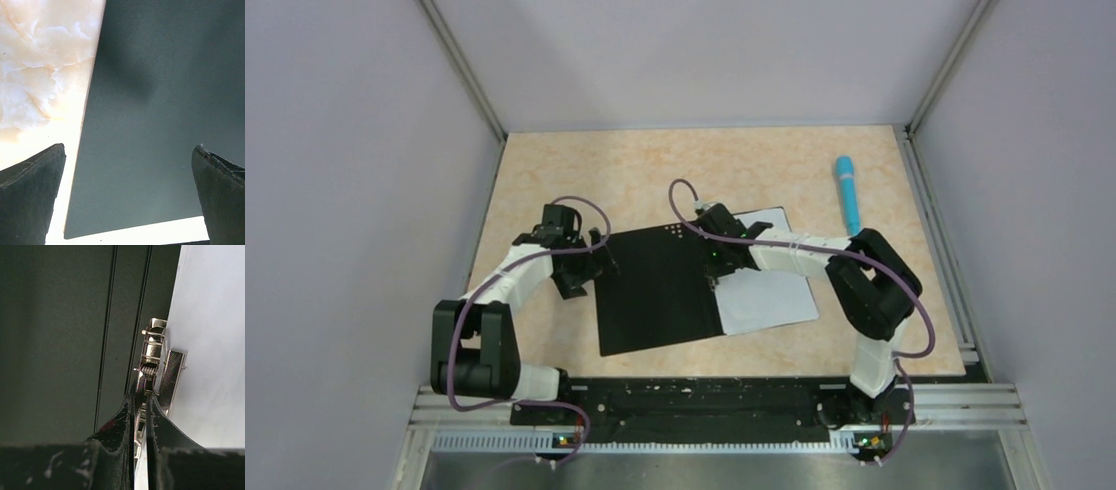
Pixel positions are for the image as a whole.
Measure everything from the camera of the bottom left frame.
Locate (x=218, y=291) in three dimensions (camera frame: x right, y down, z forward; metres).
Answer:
(0.054, -0.043, 0.119)

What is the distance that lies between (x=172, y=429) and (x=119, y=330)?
0.259ft

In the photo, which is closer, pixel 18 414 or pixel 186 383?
pixel 186 383

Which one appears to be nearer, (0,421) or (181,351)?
(181,351)

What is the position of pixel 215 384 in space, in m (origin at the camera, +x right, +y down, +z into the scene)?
(0.061, 0.011, 0.137)

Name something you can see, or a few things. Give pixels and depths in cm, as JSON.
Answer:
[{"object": "black folder", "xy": [24, 347], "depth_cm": 16.9}]

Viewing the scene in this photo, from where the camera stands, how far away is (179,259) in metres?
0.120

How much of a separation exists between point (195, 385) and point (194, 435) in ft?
0.130

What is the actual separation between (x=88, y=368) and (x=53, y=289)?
0.184 ft

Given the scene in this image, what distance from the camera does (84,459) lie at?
3.3cm

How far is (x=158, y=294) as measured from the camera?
129 mm

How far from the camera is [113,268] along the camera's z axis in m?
0.132

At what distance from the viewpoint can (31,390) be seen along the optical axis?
18.1 centimetres

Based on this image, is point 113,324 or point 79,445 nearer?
point 79,445

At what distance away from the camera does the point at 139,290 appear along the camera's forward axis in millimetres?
132

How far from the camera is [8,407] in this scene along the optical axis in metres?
0.195

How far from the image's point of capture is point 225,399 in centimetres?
13.9

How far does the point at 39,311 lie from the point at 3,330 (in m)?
0.034
